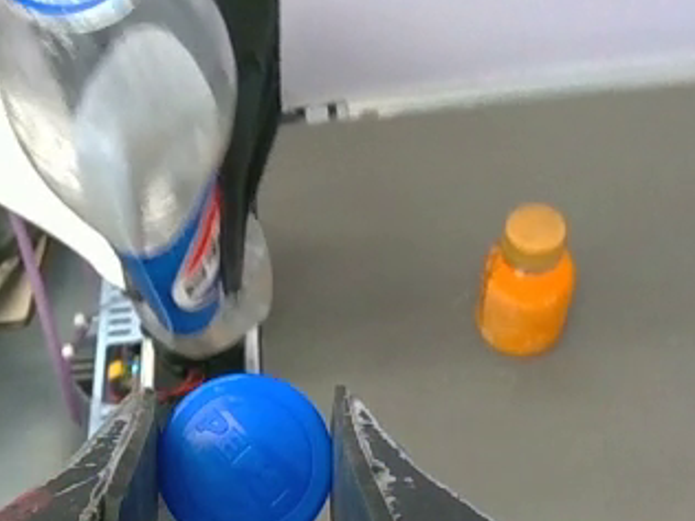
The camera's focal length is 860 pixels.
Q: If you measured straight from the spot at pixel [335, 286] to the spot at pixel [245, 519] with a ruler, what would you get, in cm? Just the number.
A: 56.5
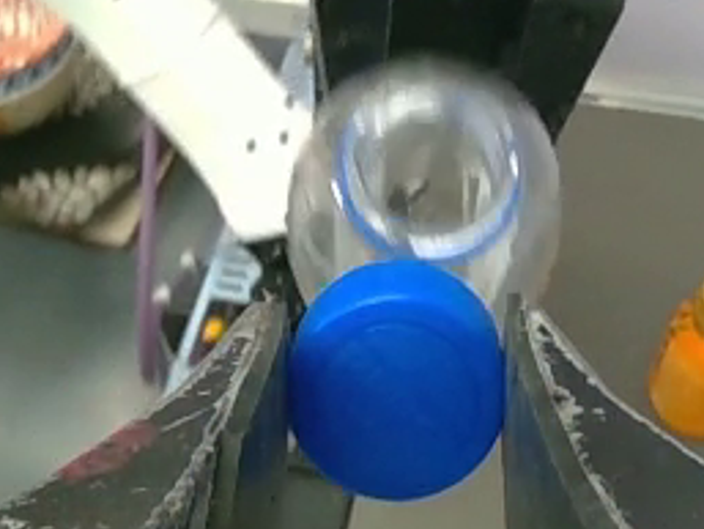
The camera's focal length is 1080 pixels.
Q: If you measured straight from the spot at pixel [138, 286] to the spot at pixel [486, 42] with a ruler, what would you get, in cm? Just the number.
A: 48.4
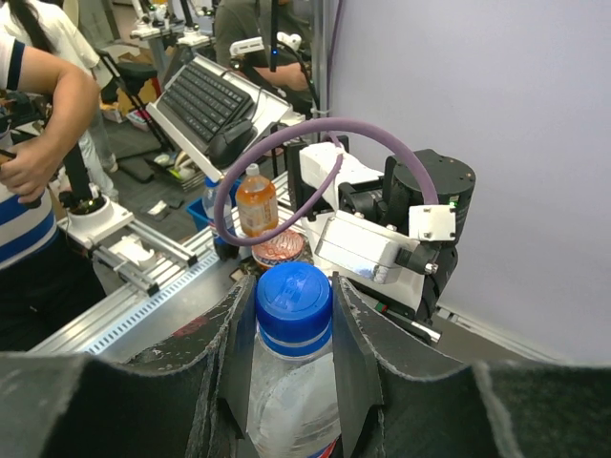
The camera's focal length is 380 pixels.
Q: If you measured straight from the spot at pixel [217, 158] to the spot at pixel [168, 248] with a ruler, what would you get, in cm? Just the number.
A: 39.1
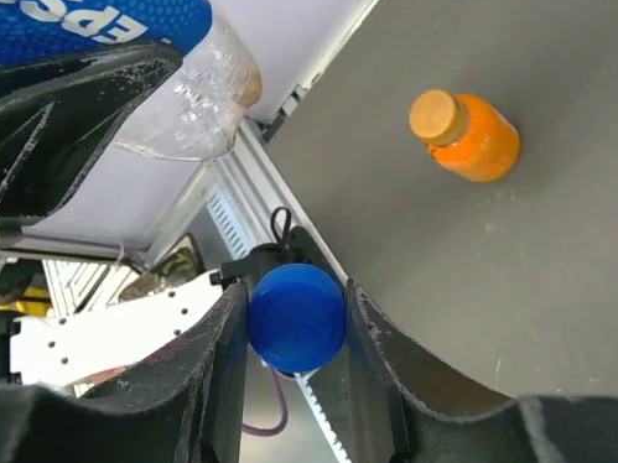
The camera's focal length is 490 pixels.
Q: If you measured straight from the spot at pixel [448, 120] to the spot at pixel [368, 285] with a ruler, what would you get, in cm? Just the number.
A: 22.1
